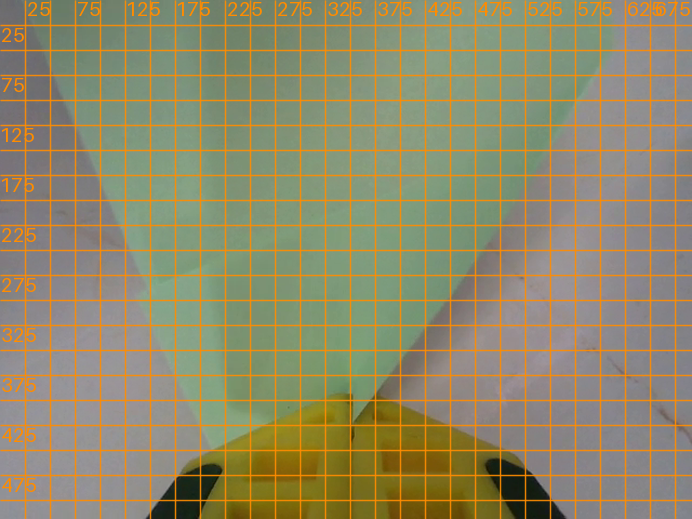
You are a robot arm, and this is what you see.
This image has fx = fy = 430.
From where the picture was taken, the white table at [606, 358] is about 10.3 cm away.
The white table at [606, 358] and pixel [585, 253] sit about 2.6 cm from each other.
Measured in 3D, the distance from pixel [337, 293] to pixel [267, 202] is 2.5 cm.
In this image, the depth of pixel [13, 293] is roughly 9.1 cm.
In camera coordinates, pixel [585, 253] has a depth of 10.3 cm.
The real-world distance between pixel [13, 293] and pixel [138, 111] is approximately 4.8 cm.
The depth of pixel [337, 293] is 9.3 cm.
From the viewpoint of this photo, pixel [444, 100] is 10.0 cm away.
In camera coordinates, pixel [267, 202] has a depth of 9.2 cm.
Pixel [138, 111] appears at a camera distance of 8.9 cm.
